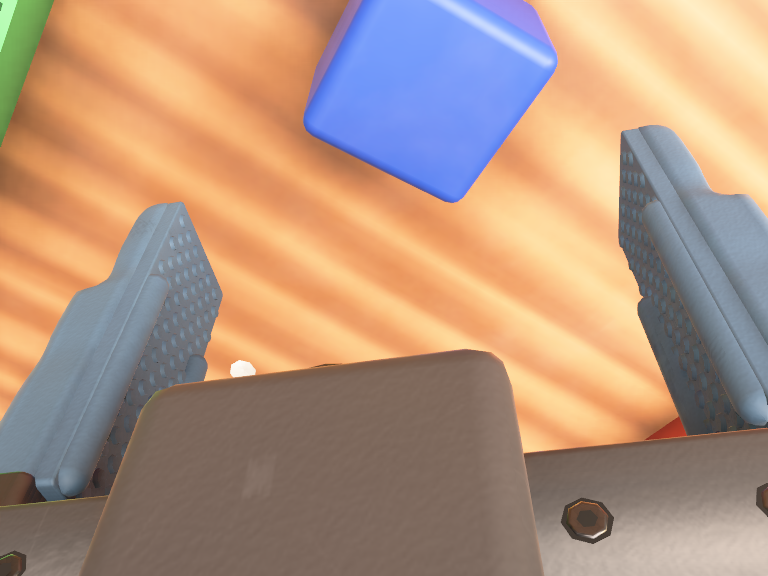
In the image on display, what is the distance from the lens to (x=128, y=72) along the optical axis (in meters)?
0.235

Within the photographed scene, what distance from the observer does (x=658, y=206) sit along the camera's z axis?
0.120 meters

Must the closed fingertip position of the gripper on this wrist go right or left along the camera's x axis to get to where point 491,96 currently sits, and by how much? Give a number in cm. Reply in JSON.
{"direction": "right", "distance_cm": 2.5}

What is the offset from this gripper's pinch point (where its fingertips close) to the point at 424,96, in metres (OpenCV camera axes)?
(0.007, -0.037, 0.034)

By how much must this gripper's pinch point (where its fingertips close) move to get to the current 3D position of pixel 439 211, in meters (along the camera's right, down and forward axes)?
(0.017, -0.014, 0.110)

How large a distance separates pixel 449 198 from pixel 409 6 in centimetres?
5.8

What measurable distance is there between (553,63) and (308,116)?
6.9cm

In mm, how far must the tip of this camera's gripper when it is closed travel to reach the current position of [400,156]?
51

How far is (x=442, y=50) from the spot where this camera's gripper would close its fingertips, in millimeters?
55

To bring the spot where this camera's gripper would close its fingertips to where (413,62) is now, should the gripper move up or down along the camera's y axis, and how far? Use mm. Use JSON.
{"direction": "up", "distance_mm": 45}

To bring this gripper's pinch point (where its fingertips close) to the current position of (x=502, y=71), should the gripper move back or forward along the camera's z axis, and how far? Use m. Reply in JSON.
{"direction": "forward", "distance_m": 0.029}

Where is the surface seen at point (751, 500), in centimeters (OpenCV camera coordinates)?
(3.4, 2.0, 6.5)

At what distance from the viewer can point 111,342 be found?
119mm

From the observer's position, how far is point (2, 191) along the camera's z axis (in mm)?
266

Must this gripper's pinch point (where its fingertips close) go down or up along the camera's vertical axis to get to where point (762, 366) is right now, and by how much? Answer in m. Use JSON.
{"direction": "down", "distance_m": 0.026}

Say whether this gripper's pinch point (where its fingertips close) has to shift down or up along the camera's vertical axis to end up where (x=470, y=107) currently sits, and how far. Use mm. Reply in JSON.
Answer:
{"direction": "up", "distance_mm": 35}

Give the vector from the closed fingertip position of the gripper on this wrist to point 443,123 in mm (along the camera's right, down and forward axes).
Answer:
(12, -31, 39)

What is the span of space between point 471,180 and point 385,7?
0.185ft

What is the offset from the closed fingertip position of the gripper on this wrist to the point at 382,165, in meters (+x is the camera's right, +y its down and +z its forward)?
(-0.005, -0.021, 0.048)

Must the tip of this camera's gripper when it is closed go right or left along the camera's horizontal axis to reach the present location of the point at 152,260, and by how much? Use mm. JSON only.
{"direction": "left", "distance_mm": 50}
